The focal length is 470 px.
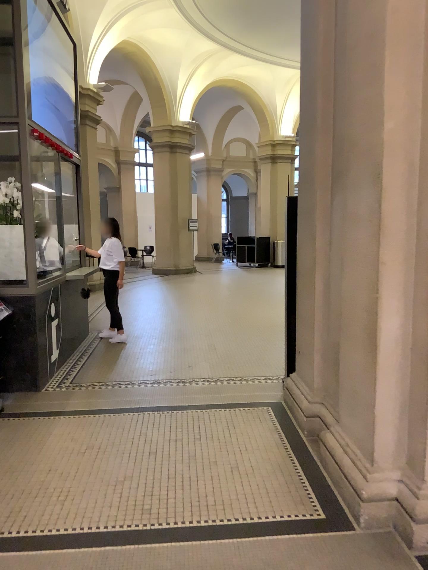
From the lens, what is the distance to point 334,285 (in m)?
3.29

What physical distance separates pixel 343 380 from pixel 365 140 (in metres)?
1.36

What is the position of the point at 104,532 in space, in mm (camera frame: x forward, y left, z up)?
(2377, 552, -1249)

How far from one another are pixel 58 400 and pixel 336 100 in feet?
10.8

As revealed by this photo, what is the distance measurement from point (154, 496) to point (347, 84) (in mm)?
2741

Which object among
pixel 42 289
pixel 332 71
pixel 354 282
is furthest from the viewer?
pixel 42 289

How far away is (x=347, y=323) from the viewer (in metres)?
2.70

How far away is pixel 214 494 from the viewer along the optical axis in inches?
106

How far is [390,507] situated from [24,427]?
265cm

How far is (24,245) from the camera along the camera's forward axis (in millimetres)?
4402

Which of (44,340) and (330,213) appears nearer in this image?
(330,213)

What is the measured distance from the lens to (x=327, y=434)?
2.94 metres

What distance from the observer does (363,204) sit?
8.10 feet

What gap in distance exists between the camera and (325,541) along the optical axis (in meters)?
2.31

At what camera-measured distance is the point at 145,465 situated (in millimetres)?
3041

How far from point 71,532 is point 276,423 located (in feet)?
5.90

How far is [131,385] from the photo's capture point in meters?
4.56

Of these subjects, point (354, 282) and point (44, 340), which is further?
point (44, 340)

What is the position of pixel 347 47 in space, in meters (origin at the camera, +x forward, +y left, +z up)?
(2.96, -0.83, 1.48)

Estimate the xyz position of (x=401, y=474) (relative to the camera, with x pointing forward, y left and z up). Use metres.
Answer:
(2.40, -0.94, -0.97)

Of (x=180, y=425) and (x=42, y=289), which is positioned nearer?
(x=180, y=425)

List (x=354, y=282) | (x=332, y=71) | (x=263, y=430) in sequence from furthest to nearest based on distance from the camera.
1. (x=263, y=430)
2. (x=332, y=71)
3. (x=354, y=282)

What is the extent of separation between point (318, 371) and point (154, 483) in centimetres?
147
